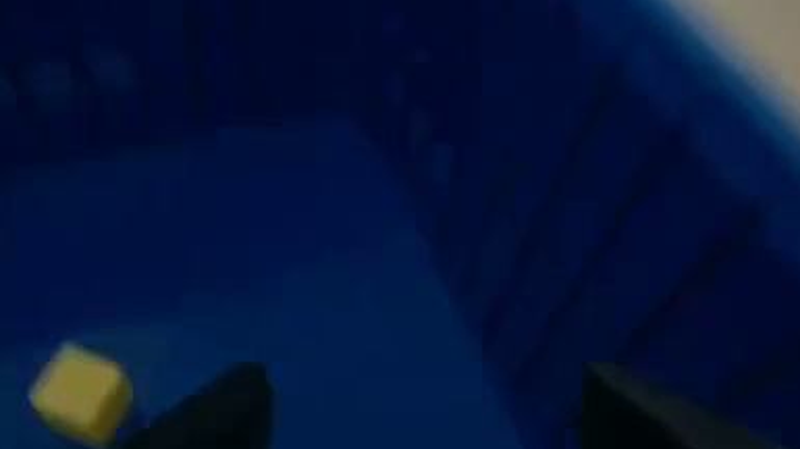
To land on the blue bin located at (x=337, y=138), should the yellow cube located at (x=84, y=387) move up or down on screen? up
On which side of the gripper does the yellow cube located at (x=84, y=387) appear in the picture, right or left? left
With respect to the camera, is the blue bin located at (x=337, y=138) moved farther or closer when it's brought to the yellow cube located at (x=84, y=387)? closer
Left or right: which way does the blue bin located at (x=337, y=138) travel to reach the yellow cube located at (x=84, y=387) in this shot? left
